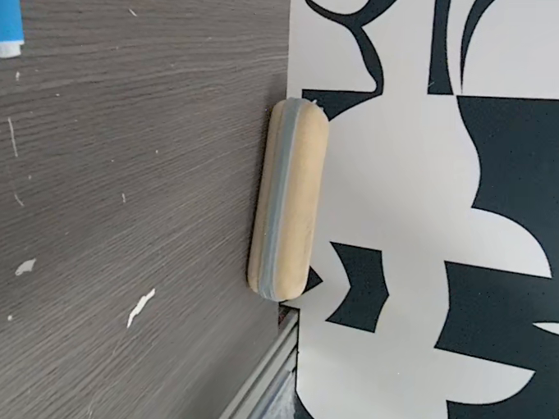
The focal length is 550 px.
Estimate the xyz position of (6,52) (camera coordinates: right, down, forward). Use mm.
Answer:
(-108, -59, 202)

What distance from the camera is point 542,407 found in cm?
63.9

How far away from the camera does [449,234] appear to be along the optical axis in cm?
62.6

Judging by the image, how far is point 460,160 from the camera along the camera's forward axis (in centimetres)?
60.5

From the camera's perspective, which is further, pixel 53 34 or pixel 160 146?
pixel 160 146

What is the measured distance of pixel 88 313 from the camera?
292 mm

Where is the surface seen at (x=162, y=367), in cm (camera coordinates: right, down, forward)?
(-8.5, 10.5, 38.1)

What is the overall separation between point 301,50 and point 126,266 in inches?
15.00

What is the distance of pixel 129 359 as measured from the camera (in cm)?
33.8

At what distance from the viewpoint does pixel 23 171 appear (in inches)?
9.13

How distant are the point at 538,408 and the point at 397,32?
15.78 inches

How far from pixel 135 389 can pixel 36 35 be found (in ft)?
0.722

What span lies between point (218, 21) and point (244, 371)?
0.317 metres

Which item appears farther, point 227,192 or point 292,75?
point 292,75

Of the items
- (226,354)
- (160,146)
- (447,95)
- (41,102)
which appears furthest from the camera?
(447,95)

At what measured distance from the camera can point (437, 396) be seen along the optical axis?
67.4cm

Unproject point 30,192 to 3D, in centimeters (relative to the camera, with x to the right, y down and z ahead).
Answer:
(-11.5, -0.8, 23.8)

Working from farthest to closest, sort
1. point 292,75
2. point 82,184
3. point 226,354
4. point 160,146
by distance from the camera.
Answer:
point 292,75 → point 226,354 → point 160,146 → point 82,184

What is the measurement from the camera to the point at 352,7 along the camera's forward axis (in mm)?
601

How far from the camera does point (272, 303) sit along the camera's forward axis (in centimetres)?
61.3

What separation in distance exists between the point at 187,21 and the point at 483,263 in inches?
16.22

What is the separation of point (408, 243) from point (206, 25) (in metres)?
0.353
